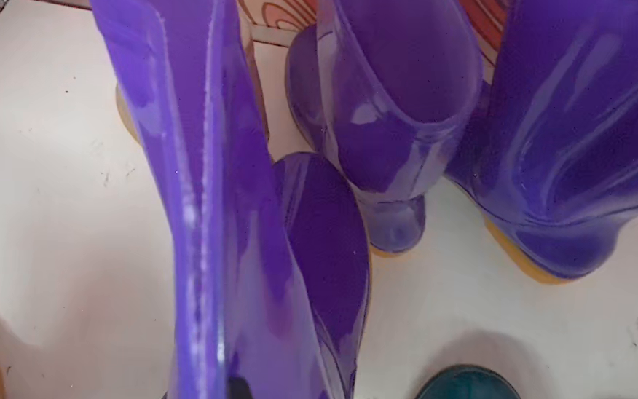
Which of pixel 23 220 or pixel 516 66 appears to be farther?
pixel 23 220

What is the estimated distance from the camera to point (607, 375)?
0.431 meters

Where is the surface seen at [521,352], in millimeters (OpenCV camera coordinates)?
(150, 107, 439)

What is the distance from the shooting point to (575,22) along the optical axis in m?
0.264

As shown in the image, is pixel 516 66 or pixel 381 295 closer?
pixel 516 66

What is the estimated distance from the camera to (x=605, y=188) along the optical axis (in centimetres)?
31.4

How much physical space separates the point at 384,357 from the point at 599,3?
0.292 meters

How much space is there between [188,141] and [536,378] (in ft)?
1.354

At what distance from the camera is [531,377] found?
433 millimetres

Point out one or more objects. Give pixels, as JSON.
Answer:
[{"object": "purple boot", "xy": [250, 220]}]

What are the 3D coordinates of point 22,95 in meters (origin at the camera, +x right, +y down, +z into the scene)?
(-0.390, -0.125, 0.571)

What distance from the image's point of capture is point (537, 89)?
0.305 meters

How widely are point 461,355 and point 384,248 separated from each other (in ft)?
0.309

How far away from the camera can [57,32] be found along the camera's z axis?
0.606m

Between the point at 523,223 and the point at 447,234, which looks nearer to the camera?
the point at 523,223

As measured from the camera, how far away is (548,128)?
1.043 feet

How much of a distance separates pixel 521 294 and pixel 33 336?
44.8 centimetres

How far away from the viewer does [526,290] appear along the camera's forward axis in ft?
1.495
